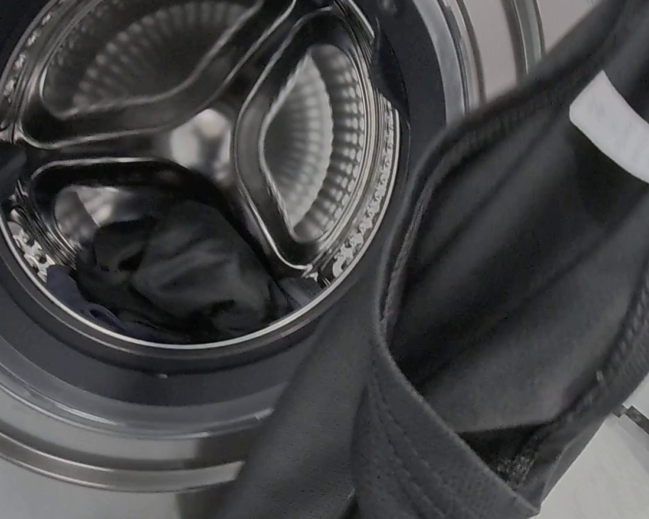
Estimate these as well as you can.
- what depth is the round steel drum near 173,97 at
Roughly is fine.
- approximately 34 cm
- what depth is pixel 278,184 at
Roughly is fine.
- approximately 45 cm
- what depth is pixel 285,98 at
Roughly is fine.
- approximately 41 cm
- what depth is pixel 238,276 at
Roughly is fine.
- approximately 28 cm
